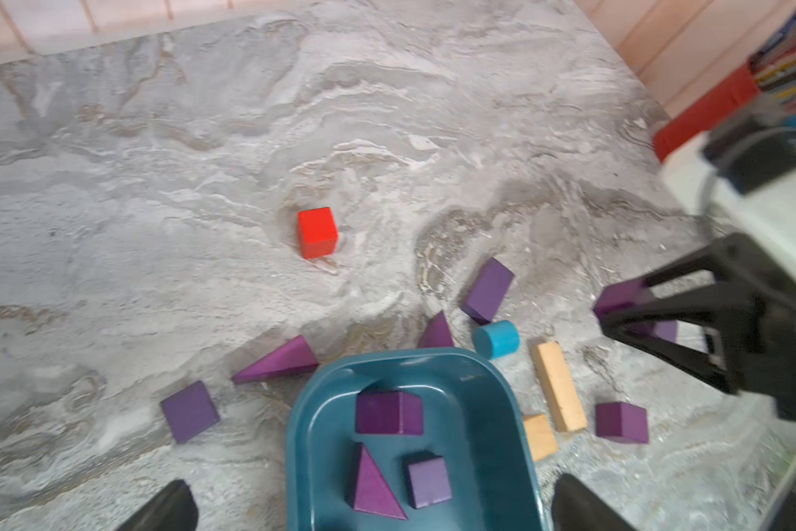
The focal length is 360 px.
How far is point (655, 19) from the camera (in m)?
0.55
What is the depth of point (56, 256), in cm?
27.6
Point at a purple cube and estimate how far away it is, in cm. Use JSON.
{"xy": [621, 418], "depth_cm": 31.8}
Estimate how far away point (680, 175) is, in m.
0.18
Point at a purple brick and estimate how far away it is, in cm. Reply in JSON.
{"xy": [491, 283], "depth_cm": 34.6}
